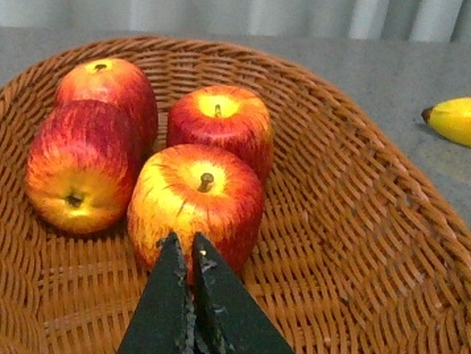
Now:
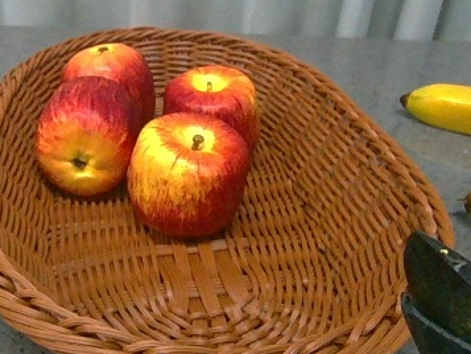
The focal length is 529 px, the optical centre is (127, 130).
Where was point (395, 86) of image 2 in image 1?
[414, 95]
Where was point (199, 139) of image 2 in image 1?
[208, 178]
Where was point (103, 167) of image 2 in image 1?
[101, 204]
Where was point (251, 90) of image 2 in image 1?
[264, 115]
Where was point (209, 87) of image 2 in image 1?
[217, 112]
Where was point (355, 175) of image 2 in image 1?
[381, 214]
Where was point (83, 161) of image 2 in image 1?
[78, 199]
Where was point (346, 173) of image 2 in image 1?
[371, 212]
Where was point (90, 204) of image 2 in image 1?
[86, 242]
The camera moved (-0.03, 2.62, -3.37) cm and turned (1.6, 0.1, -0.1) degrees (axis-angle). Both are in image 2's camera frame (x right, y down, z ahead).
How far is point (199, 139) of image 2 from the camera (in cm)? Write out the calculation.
Match in image 1: (208, 178)
Lens distortion: small
With the camera's turn undone = (208, 178) rotated by (-1.6, -0.1, 0.1) degrees = (207, 193)
Shift in y = 193 − 139 = 54 px
Pixels from centre = 193 − 130 = 63 px
Depth = (focal length × move down − pixels from centre × move ahead) ÷ shift = (529 × 2.62 − 63 × (-3.37)) ÷ 54 = (1385.98 − (-212.31)) ÷ 54 = 1598.29 ÷ 54 = 29.6 cm
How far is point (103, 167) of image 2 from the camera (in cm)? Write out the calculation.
Match in image 1: (101, 204)
Lens distortion: small
With the camera's turn undone = (101, 204) rotated by (-1.6, -0.1, 0.1) degrees = (100, 219)
Shift in y = 219 − 167 = 52 px
Pixels from centre = 219 − 130 = 89 px
Depth = (focal length × move down − pixels from centre × move ahead) ÷ shift = (529 × 2.62 − 89 × (-3.37)) ÷ 52 = (1385.98 − (-299.93)) ÷ 52 = 1685.91 ÷ 52 = 32.4 cm
